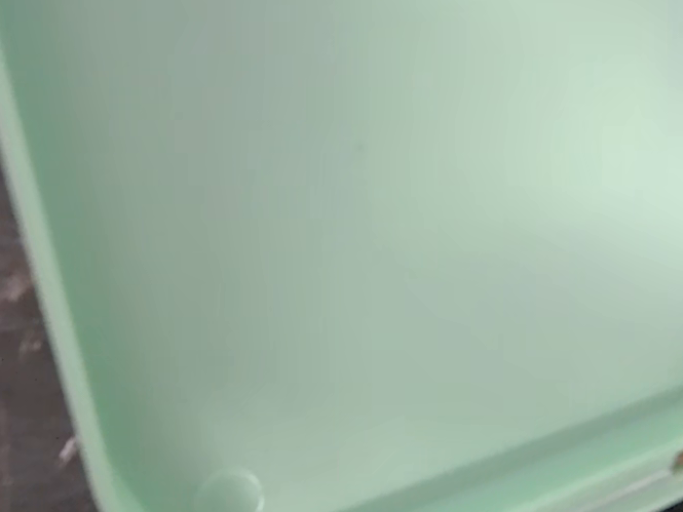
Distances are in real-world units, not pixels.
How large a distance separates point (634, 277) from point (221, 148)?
62mm

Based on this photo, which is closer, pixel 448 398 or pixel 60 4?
pixel 60 4

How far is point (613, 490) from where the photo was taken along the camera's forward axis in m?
0.096

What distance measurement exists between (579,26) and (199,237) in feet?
0.168

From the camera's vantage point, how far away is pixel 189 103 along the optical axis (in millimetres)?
71

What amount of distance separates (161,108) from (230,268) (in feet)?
0.057

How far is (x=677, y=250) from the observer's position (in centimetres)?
10.3

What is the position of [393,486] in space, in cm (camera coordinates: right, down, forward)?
(0.7, 2.9, 8.9)

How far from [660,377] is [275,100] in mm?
74

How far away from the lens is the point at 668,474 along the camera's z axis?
10.1cm

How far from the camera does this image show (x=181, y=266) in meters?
0.074

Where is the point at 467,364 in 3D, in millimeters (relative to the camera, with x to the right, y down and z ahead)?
(16, 14, 90)

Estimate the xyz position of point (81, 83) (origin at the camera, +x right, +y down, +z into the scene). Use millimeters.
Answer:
(-26, -15, 68)

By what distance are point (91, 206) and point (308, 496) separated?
42 mm

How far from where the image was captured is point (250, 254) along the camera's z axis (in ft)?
0.251

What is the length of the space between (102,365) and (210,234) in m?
0.018

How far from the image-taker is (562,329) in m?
0.095

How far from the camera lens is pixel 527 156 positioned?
87 millimetres

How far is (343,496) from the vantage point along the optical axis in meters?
0.086
